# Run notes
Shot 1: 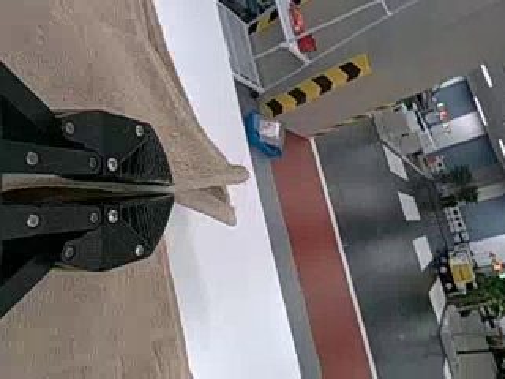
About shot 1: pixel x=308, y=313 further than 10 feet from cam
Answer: nope
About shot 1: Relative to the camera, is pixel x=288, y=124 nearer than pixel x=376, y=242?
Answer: yep
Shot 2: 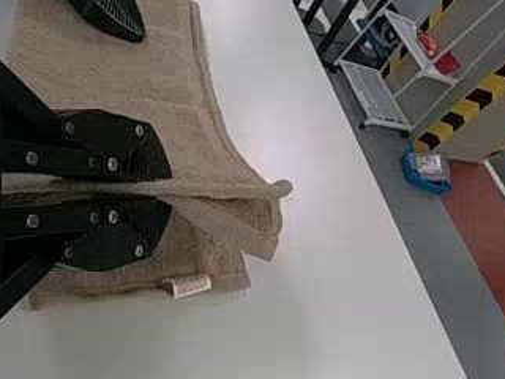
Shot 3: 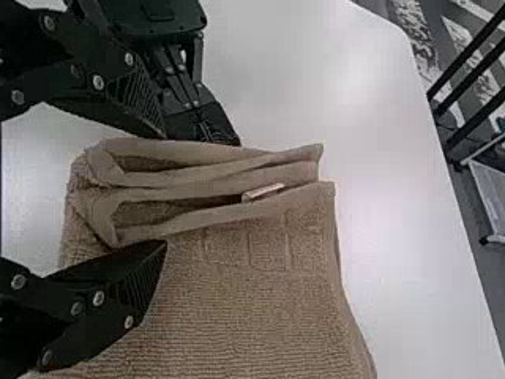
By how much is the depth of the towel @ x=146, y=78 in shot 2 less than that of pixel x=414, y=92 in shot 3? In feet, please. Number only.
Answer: 0.5
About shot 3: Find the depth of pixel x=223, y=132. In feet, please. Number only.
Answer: 0.9
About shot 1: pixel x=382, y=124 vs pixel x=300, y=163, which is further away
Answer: pixel x=382, y=124
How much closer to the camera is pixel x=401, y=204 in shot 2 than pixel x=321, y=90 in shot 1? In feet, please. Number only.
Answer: 1.4
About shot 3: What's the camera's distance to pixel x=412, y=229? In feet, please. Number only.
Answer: 1.1
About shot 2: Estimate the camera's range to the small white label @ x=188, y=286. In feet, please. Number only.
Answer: 0.9
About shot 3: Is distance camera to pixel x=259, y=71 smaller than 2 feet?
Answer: yep
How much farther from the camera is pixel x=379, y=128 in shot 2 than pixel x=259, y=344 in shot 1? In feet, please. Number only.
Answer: 5.7
